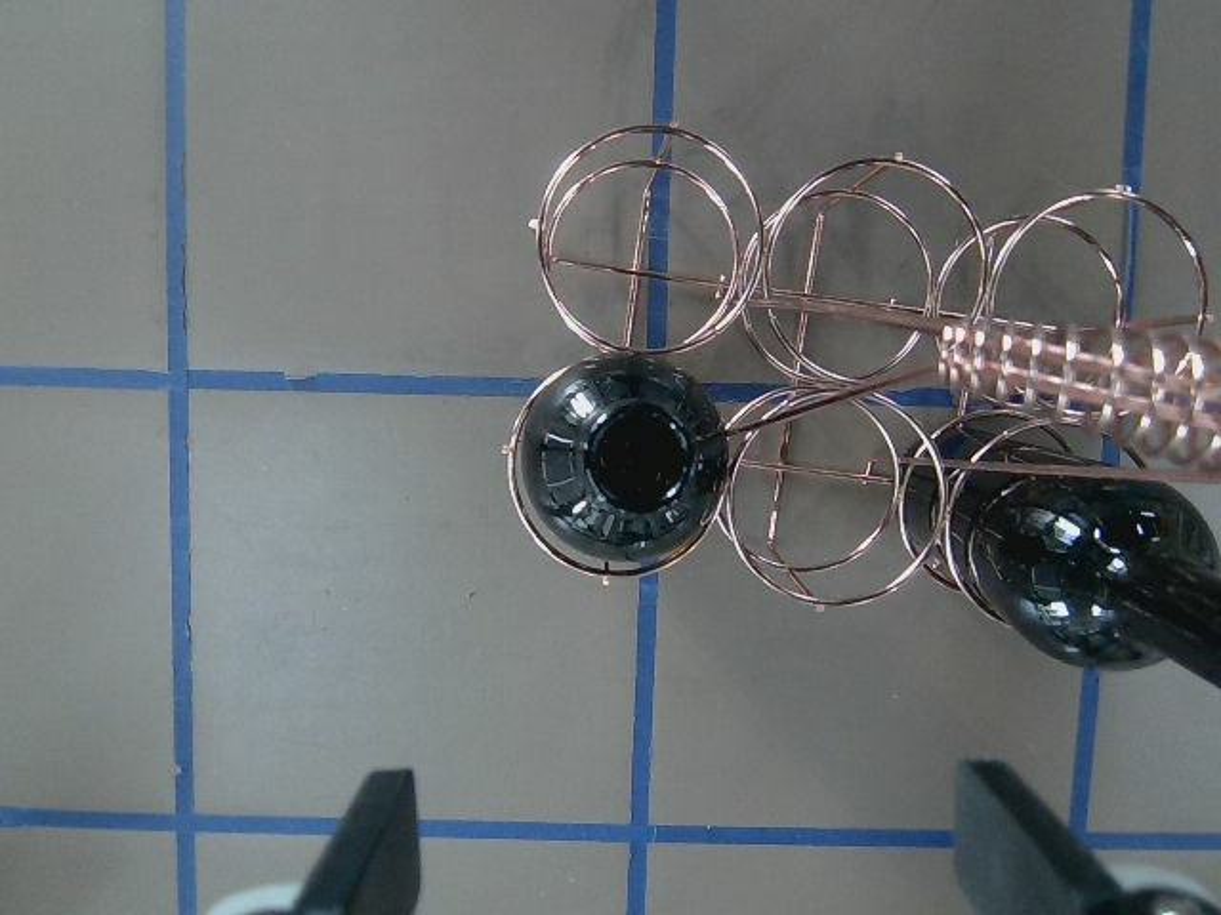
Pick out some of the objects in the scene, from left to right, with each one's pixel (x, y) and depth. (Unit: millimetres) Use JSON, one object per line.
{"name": "black glass bottle", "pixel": [622, 458], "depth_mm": 200}
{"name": "black glass bottle", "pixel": [1105, 574], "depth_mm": 279}

